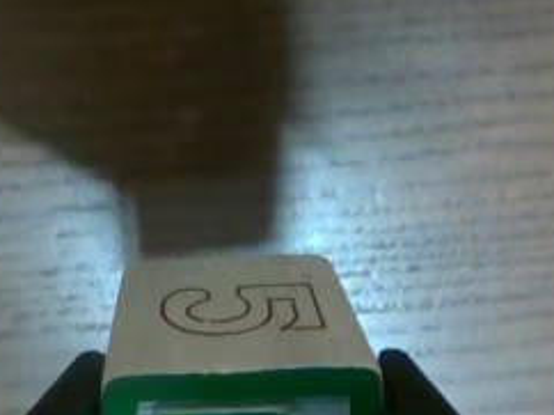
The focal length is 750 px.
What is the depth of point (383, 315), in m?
0.136
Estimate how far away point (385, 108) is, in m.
0.120
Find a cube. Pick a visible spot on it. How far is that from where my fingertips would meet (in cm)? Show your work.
Where the fingertips would meet: pixel (220, 398), depth ≈ 9.5 cm
Cube: pixel (239, 397), depth ≈ 7.6 cm
Forward = object depth - fingertip depth = 7.6 - 9.5 = -1.9 cm
Right of the fingertips ≈ 0.2 cm
Down from the fingertips ≈ -0.7 cm
Straight-line distance = sqrt(forward^2 + right^2 + down^2) = sqrt((-1.9)^2 + 0.2^2 + (-0.7)^2) = 2.0 cm
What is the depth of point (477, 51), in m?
0.118
